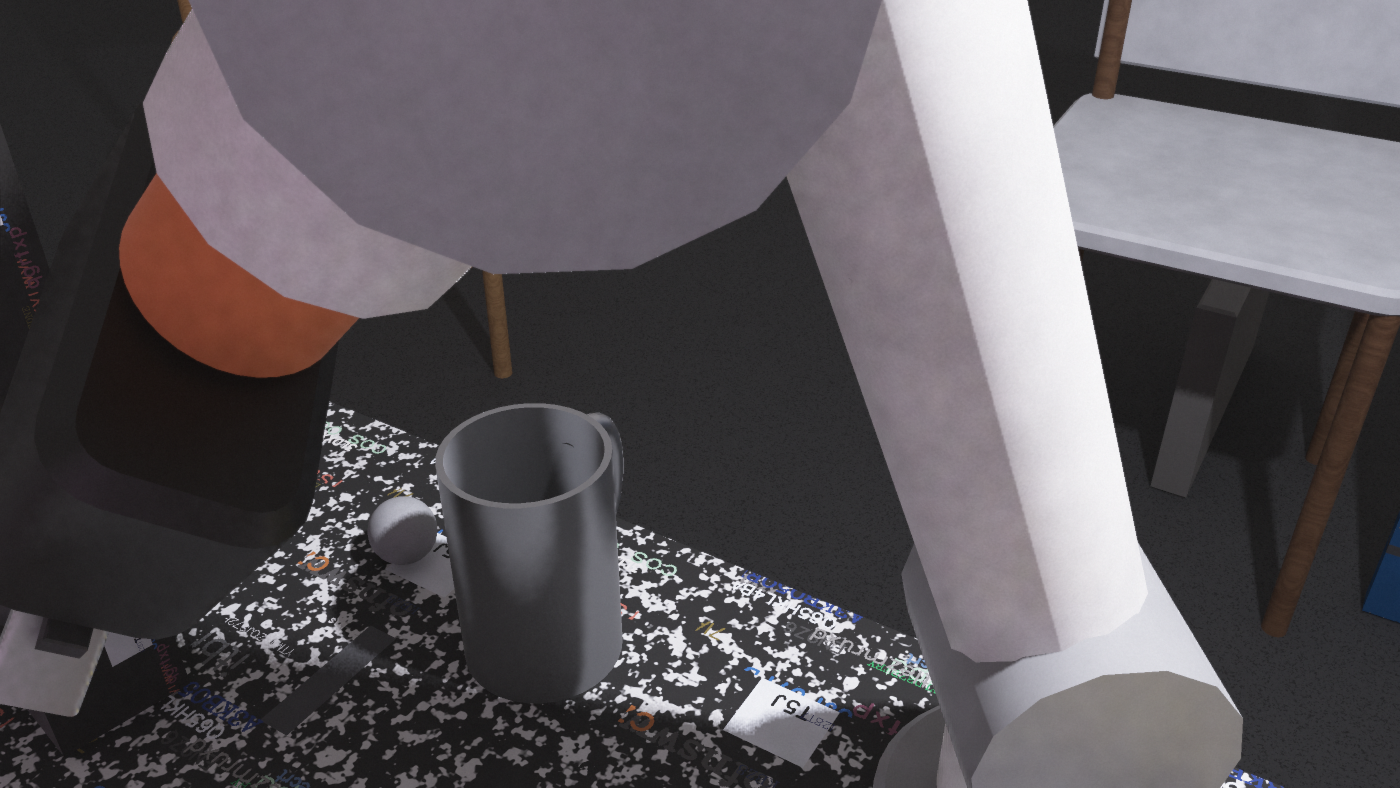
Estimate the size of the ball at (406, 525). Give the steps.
Real span ≈ 3.1 cm
Endpoints: (378, 555), (426, 506)
Span in the image = √((426 − 378)² + (555 − 506)²) = 69 px
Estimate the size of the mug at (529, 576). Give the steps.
Real span ≈ 12.5 cm
Endpoints: (529, 403), (529, 702)
Span in the image = 702 − 403 = 299 px
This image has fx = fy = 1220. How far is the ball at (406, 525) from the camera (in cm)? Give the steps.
Depth = focal length × real span / span in the image = 1220 × 3.1 / 69 = 54.8 cm
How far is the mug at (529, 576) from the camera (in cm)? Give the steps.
Depth = focal length × real span / span in the image = 1220 × 12.5 / 299 = 51.0 cm
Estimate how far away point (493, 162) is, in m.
0.149
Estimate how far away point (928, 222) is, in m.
0.262
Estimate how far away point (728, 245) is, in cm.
225.9
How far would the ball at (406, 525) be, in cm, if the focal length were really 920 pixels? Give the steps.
Depth = focal length × real span / span in the image = 920 × 3.1 / 69 = 41.3 cm
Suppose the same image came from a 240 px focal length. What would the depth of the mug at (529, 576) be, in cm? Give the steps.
Depth = focal length × real span / span in the image = 240 × 12.5 / 299 = 10.0 cm
